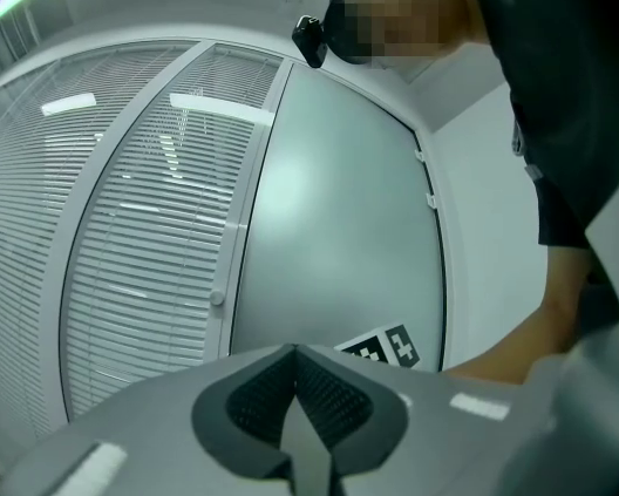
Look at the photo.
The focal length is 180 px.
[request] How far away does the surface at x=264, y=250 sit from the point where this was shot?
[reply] Around 41.3 cm
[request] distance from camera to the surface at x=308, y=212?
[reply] Around 48.5 cm
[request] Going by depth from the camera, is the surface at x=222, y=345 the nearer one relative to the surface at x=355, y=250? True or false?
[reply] True
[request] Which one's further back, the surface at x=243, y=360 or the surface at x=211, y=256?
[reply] The surface at x=211, y=256
